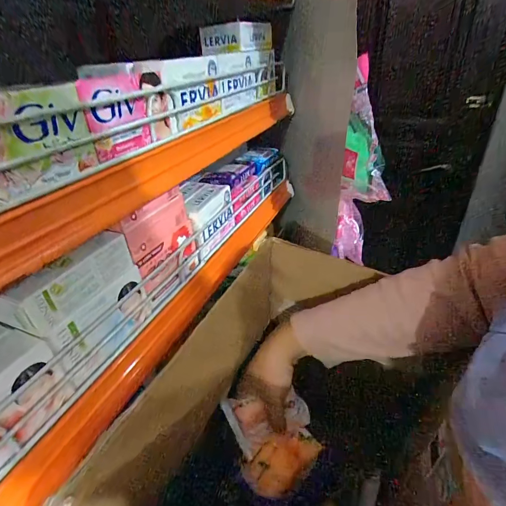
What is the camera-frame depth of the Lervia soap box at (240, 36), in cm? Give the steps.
Edges: (200, 40), (271, 33)
Actual size across the line of sight ≈ 10.0 cm
Size in pixels = √((271 - 200)² + (40 - 33)²) = 71 px
Focal length ≈ 320 px
Distance = focal length · actual size / size in pixels = 320 · 10.0 / 71 = 45.1 cm
